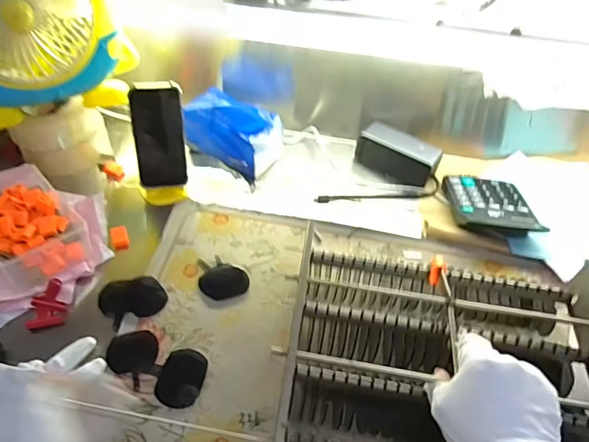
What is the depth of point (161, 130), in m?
0.659
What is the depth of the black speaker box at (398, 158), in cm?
74.5
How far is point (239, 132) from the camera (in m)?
0.707
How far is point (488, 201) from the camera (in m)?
0.683
